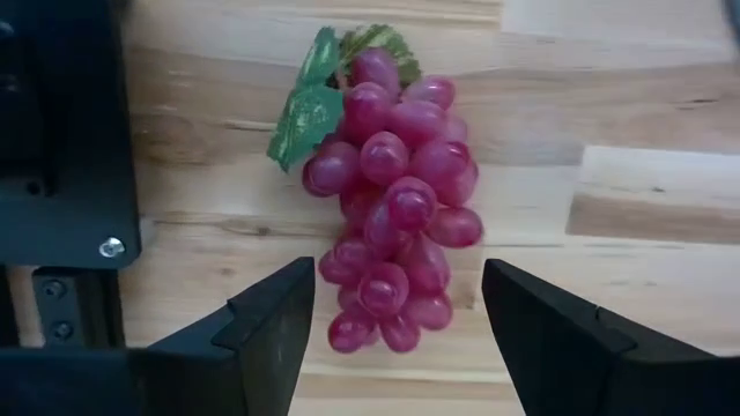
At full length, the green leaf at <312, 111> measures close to 0.03 metres.
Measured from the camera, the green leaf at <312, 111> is 0.13 metres away.
